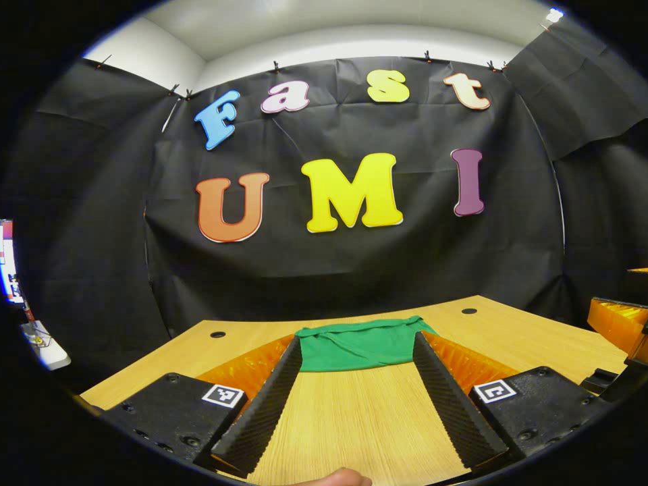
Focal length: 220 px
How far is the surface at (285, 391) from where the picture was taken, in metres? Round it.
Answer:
approx. 0.09 m
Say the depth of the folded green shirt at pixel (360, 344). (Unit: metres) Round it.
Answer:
approx. 0.48 m
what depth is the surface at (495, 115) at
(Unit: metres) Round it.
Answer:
approx. 0.56 m
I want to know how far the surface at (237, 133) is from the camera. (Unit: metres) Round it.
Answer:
approx. 0.75 m
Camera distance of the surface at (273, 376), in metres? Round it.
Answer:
approx. 0.09 m
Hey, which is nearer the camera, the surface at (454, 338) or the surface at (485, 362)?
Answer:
the surface at (485, 362)
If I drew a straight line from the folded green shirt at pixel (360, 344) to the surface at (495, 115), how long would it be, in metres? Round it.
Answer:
approx. 1.14 m
